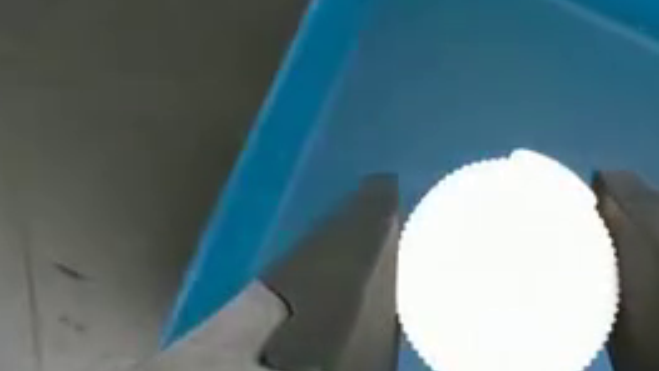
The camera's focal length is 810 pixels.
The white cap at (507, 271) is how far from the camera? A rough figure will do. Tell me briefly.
0.09 meters or so.

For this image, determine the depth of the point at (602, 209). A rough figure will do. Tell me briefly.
Around 0.10 meters.

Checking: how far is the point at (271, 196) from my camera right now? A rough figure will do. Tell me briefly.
Roughly 0.23 meters from the viewpoint.

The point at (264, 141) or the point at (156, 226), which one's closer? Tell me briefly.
The point at (264, 141), it seems.

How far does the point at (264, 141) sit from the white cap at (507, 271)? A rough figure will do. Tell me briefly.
Just about 0.11 meters.

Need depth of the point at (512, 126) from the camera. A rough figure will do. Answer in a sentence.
The camera is 0.24 meters from the point at (512, 126).

